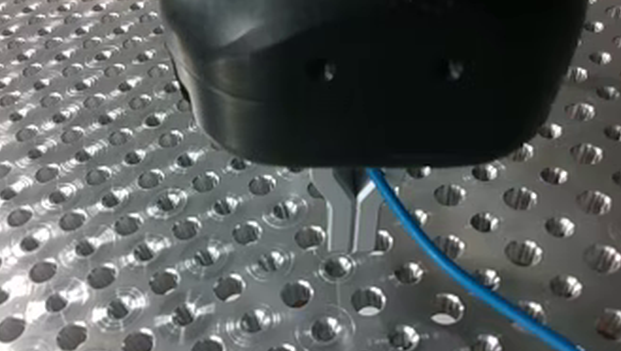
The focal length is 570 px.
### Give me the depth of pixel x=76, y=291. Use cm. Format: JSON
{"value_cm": 17.0}

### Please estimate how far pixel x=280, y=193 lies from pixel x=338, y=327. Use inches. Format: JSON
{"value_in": 2.1}

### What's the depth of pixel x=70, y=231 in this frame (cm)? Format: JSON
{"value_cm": 18.7}

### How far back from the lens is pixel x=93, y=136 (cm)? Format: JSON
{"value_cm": 21.9}

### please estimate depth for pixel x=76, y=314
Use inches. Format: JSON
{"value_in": 6.5}

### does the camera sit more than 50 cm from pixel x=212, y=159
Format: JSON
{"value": false}

